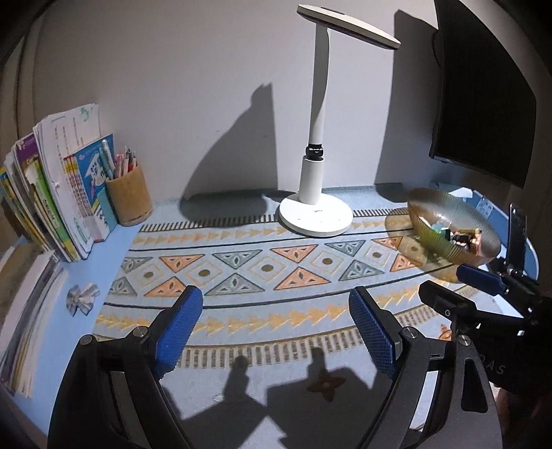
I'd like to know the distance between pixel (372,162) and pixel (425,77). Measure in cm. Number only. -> 31.5
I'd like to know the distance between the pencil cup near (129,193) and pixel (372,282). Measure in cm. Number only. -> 50.6
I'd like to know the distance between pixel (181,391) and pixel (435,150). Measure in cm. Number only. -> 65.2
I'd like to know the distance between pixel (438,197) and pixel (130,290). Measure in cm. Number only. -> 71.4
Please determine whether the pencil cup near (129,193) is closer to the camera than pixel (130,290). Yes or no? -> no
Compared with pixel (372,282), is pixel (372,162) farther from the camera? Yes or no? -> yes
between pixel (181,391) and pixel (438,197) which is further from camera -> pixel (438,197)
